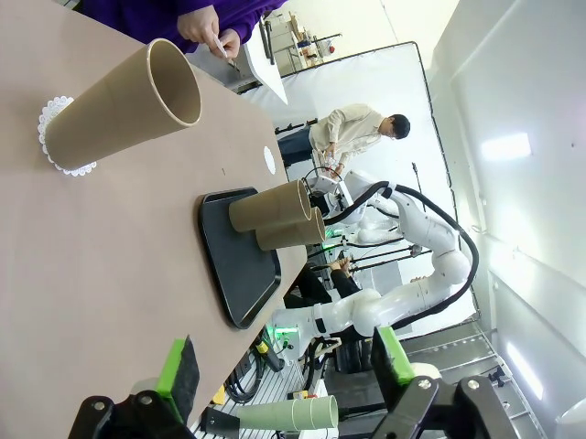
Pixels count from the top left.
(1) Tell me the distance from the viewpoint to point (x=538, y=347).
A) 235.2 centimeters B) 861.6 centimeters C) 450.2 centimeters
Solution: A) 235.2 centimeters
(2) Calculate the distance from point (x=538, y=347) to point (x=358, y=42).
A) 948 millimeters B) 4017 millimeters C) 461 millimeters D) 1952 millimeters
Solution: B) 4017 millimeters
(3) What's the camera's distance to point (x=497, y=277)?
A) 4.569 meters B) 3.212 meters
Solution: B) 3.212 meters
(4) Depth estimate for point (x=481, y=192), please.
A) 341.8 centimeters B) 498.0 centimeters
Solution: A) 341.8 centimeters
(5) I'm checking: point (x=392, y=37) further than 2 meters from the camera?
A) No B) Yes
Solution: B) Yes
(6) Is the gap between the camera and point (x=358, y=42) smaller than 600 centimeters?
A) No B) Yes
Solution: B) Yes
